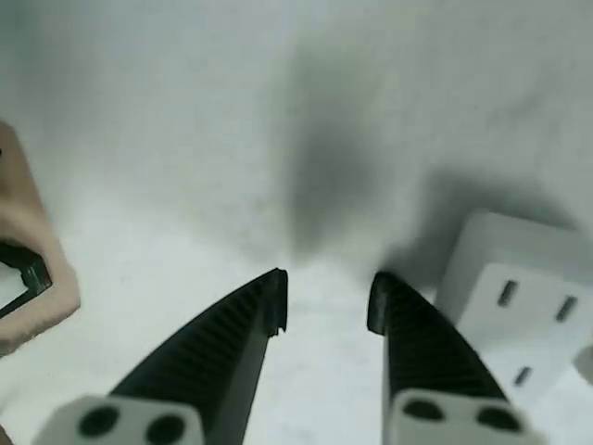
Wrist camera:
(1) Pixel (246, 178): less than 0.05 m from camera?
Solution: Nope.
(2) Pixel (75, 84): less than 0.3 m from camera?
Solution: Yep.
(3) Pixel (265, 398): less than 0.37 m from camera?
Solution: Yep.
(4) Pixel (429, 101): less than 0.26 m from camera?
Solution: Yep.
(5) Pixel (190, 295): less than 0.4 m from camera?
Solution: Yep.
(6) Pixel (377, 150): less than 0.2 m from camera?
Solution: Yep.
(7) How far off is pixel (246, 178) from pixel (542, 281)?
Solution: 0.084 m.
